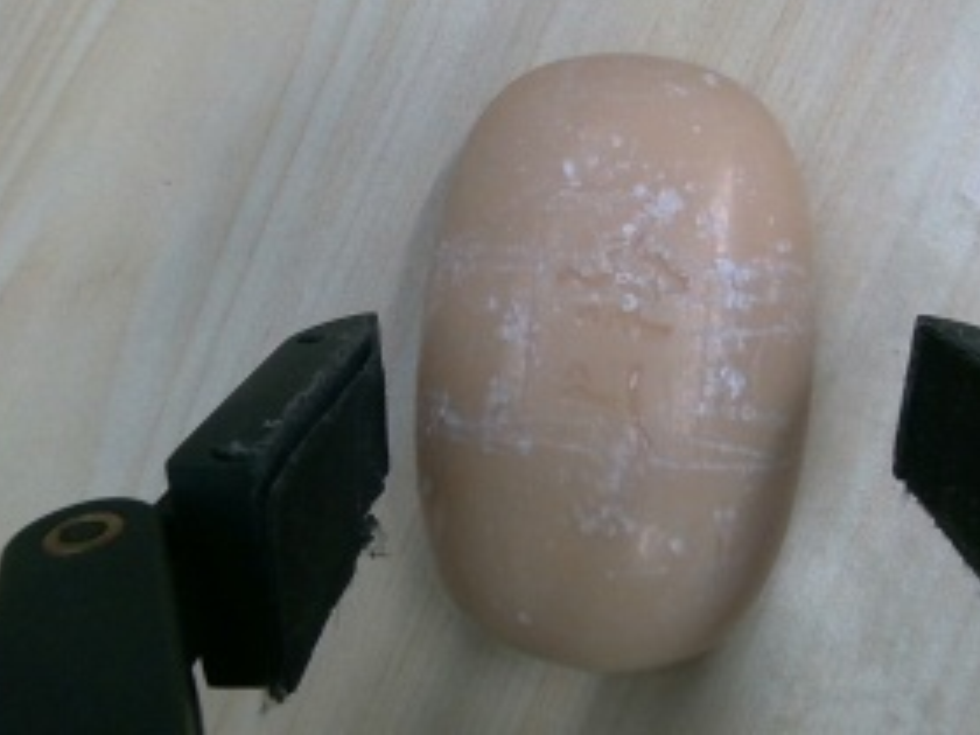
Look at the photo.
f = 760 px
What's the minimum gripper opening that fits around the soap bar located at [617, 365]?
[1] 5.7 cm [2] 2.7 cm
[1] 5.7 cm
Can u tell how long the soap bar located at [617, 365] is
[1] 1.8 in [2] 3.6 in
[2] 3.6 in
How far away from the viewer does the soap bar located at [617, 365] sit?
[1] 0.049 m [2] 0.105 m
[2] 0.105 m
